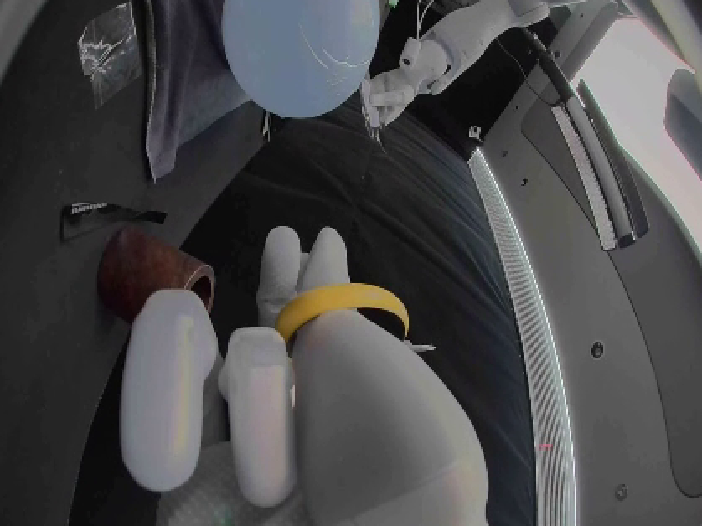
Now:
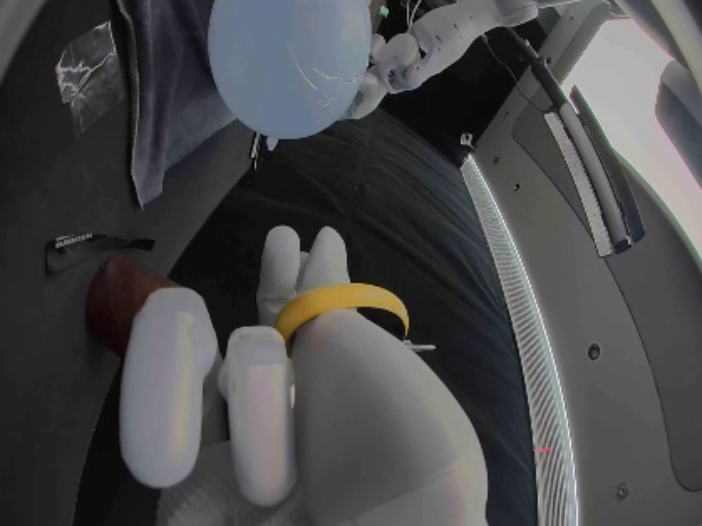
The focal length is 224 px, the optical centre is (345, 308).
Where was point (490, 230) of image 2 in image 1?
[496, 224]
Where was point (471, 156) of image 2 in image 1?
[479, 149]
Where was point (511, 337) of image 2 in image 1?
[515, 332]
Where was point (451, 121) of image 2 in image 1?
[458, 112]
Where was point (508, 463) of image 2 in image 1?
[509, 456]
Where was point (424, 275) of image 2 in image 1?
[429, 265]
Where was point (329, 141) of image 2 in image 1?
[336, 129]
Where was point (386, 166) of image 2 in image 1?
[393, 156]
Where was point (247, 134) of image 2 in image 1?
[258, 114]
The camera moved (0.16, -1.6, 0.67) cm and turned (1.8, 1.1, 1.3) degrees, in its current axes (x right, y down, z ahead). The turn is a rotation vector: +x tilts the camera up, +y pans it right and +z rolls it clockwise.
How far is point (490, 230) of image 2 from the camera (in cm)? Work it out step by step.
Match in image 1: (496, 224)
Lens distortion: too large to triangulate
Depth: about 180.7 cm
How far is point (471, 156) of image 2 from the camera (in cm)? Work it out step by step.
Match in image 1: (479, 149)
Lens distortion: too large to triangulate
Depth: about 226.8 cm
